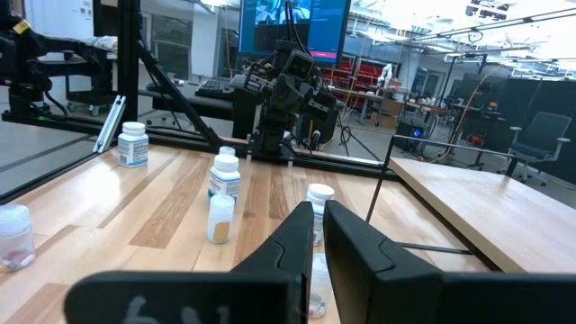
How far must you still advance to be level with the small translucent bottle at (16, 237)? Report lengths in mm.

134 millimeters forward.

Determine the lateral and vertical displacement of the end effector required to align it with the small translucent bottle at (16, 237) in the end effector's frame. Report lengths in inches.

Go 10.6 inches to the left and 4.1 inches down.

